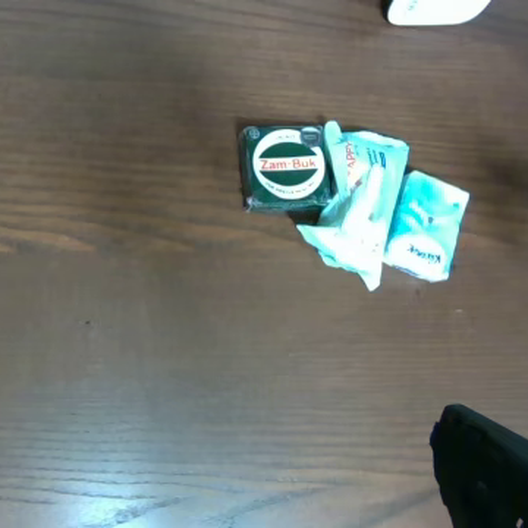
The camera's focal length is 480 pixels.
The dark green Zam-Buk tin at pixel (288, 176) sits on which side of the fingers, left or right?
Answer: Right for the dark green Zam-Buk tin at pixel (288, 176).
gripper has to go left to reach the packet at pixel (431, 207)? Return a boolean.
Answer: false
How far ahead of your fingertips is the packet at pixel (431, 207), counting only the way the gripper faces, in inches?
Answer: 11 in in the pointing direction.
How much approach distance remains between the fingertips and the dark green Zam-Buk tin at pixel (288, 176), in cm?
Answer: 28 cm more.
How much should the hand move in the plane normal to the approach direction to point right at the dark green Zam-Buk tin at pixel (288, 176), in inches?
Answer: Aligning the claw with the dark green Zam-Buk tin at pixel (288, 176) in the gripper's frame takes 3 in right and 1 in down.
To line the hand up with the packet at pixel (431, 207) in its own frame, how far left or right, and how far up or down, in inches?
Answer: To line the gripper up with the packet at pixel (431, 207) in its own frame, it should move 7 in right and 2 in down.
